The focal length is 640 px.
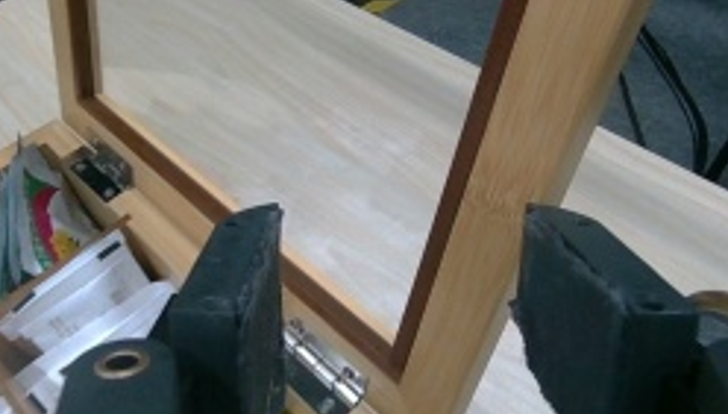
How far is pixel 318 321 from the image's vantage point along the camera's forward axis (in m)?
0.21

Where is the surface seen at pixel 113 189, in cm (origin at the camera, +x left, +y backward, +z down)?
(10.8, -27.0, -0.8)

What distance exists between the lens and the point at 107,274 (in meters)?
0.25

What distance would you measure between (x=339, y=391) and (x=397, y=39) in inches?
4.42

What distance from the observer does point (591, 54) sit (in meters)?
0.12

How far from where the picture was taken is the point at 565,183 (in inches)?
5.47

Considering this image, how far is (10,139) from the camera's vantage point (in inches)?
15.70

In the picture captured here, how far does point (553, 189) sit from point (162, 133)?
0.17m

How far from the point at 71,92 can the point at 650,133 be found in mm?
1226

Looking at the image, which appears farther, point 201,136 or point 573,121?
point 201,136

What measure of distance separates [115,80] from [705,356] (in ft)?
0.81

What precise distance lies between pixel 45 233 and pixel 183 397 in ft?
0.73

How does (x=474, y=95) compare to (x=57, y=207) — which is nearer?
(x=474, y=95)

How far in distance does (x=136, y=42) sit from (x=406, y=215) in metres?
0.14

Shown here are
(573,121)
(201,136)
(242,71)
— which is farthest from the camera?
(201,136)

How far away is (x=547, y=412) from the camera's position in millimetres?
275

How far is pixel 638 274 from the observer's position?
0.08 metres

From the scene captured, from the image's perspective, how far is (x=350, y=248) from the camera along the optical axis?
0.647 feet

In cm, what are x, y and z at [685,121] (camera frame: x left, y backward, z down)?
(-64.5, -129.7, -17.1)

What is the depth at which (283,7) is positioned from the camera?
0.18 m

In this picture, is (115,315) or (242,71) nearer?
(242,71)

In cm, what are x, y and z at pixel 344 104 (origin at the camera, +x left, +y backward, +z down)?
(0.6, -18.1, -2.9)

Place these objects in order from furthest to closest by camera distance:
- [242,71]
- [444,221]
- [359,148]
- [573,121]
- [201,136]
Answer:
[201,136] → [242,71] → [359,148] → [444,221] → [573,121]
